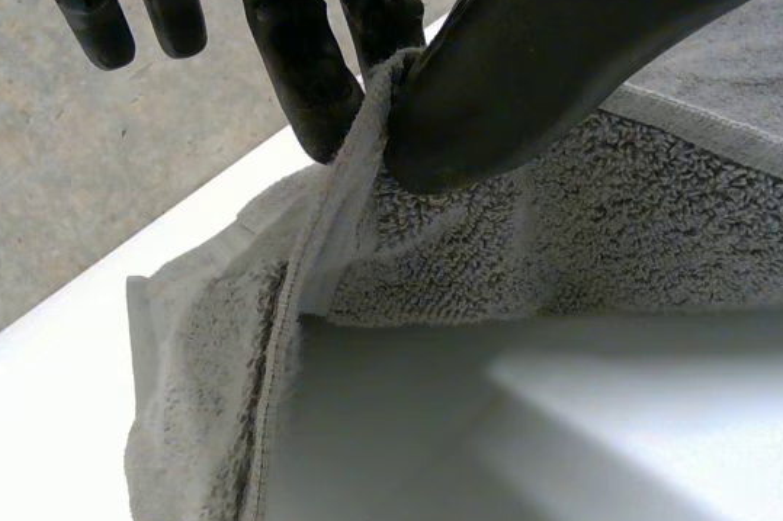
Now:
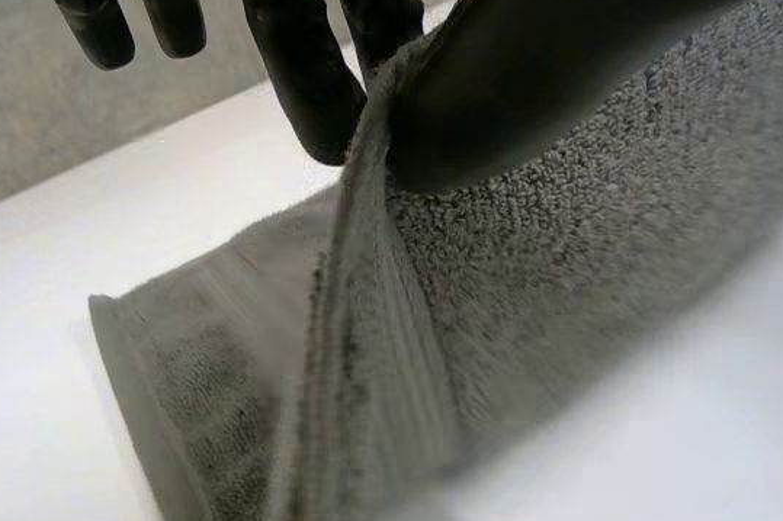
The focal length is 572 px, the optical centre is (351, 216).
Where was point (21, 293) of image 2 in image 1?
[96, 360]
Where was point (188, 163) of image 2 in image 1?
[250, 197]
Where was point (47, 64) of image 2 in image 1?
[95, 132]
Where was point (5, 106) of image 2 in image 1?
[61, 182]
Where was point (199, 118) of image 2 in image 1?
[254, 156]
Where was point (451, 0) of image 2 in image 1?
hidden
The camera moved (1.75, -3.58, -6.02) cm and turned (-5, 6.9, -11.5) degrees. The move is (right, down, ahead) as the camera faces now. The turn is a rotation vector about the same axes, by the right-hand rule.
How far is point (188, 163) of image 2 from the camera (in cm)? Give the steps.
Same point in image 1: (250, 197)
Lens distortion: small
With the camera's turn undone = (250, 197) rotated by (5, -6.9, 11.5) degrees = (188, 118)
Parallax in y = 118 - 163 = -45 px
Pixels from centre = 118 - 216 = -98 px
Depth = (focal length · move down - pixels from centre · move ahead) / parallax = (572 · (-3.58) - (-98) · (-6.02)) / (-45) = (-2047.76 - 589.96) / (-45) = -2637.72 / (-45) = 58.6 cm
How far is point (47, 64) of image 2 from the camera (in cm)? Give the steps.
Same point in image 1: (95, 132)
Lens distortion: small
With the camera's turn undone = (95, 132) rotated by (5, -6.9, 11.5) degrees = (31, 12)
Parallax in y = 12 - 64 = -52 px
Pixels from centre = 12 - 216 = -204 px
Depth = (focal length · move down - pixels from centre · move ahead) / parallax = (572 · (-3.58) - (-204) · (-6.02)) / (-52) = (-2047.76 - 1228.08) / (-52) = -3275.84 / (-52) = 63.0 cm
